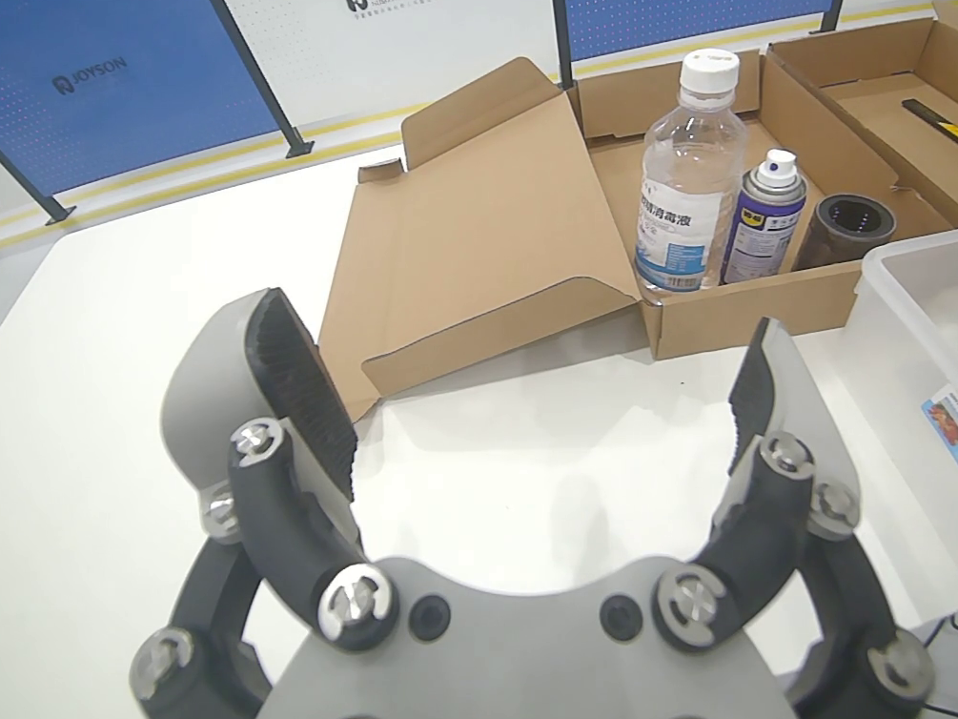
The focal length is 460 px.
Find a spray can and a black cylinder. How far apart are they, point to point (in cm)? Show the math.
Spray can: pixel (774, 190), depth ≈ 29.5 cm
Black cylinder: pixel (845, 224), depth ≈ 31.7 cm
Gap across the image ≈ 6.7 cm
Depth gap = 31.7 − 29.5 = 2.2 cm
Straight-line distance = √(gap across the image² + depth gap²) = √(6.7² + 2.2²) = 7.1 cm
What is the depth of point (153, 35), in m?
1.969
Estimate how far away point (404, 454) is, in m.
0.318
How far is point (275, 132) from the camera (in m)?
2.395
